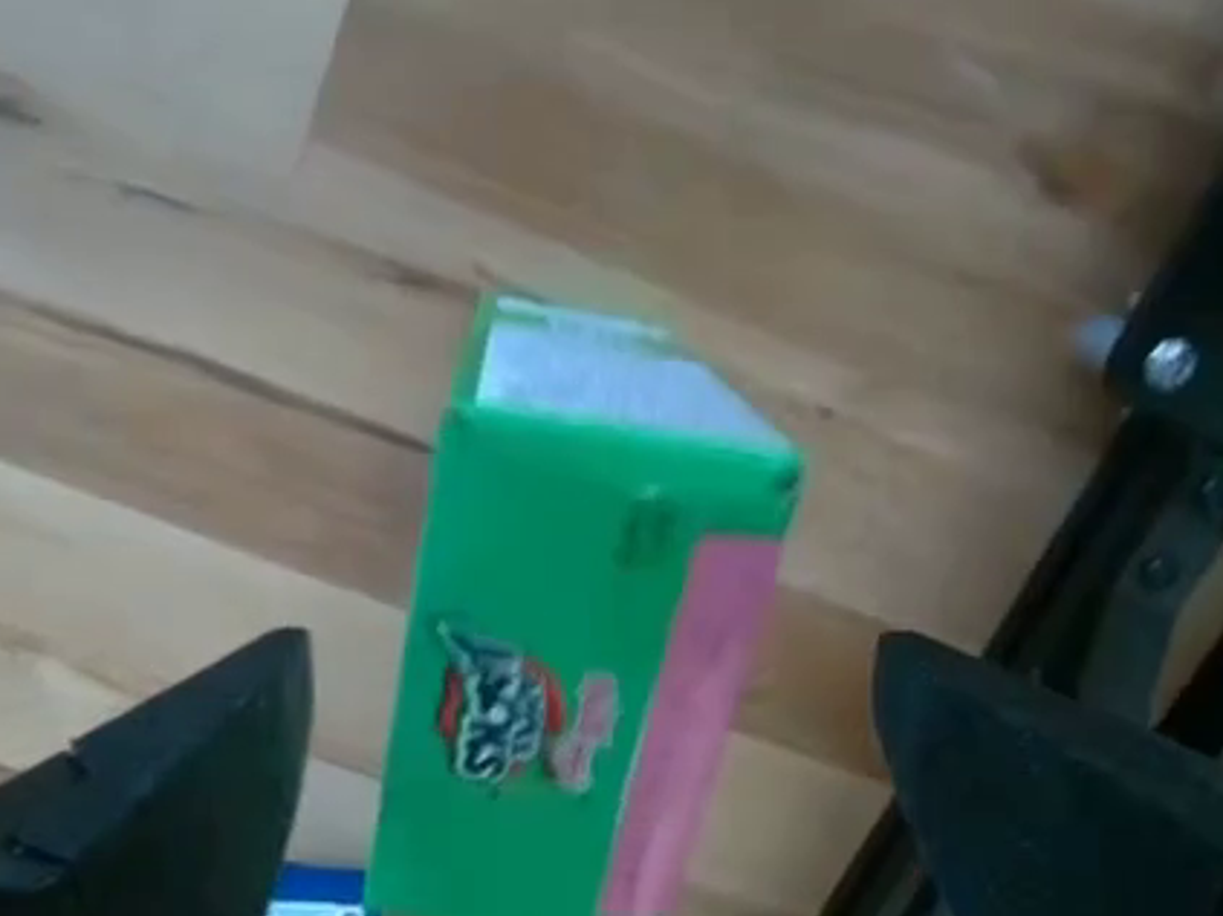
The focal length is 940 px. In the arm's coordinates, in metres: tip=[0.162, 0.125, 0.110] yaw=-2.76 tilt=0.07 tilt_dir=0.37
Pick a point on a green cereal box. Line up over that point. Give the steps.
Green cereal box: at (585, 689)
Where the gripper would land: (601, 650)
Error right in the image ≈ -0.001 m
Error up in the image ≈ -0.006 m
Image right, in the arm's axes = (cos(yaw), sin(yaw)) = (cos(-2.76), sin(-2.76)) = (-0.928, -0.372)
Image up, in the arm's axes = (-sin(yaw), cos(yaw)) = (0.372, -0.928)
Move = error right * image right + error up * image up = -0.001 * (-0.928, -0.372) + (-0.006) * (0.372, -0.928) = (-0.001, 0.006) m
Target = tip + move = (0.162, 0.125) + (-0.001, 0.006) = (0.161, 0.131) m
Length of the move = sqrt((-0.001)^2 + 0.006^2) = 0.006 m
Lined up already (within 0.02 m)? 0.006 < 0.02, so yes
